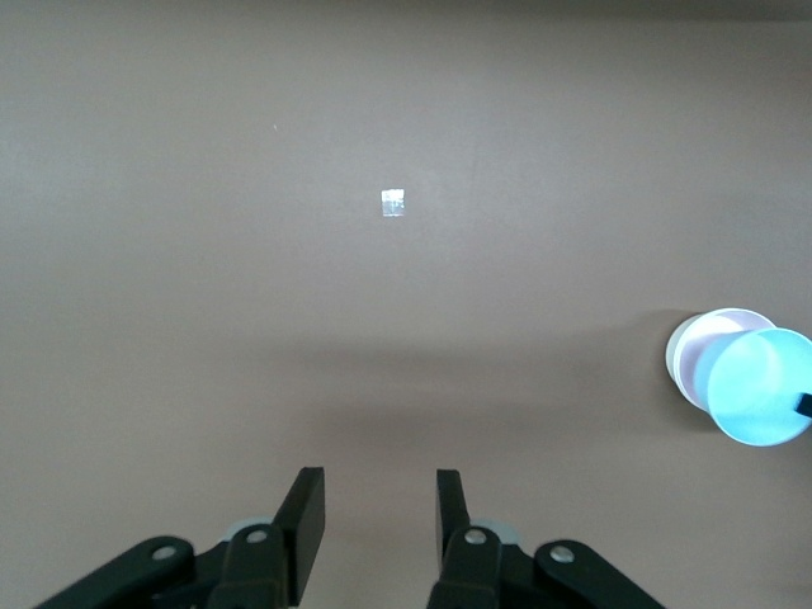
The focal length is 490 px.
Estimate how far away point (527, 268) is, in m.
0.573
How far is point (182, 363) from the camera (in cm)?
60.0
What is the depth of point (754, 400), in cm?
55.1
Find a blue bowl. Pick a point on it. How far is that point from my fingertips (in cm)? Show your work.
Where the fingertips would meet: at (379, 495), depth ≈ 16.4 cm
Blue bowl: at (751, 374), depth ≈ 55.5 cm
Ahead = object depth - fingertip depth = 55.5 - 16.4 = 39.1 cm
Right of the fingertips ≈ 40.0 cm
Down from the fingertips ≈ 1.2 cm
Distance = √(ahead² + right² + down²) = √(39.1² + 40.0² + 1.2²) = 55.9 cm
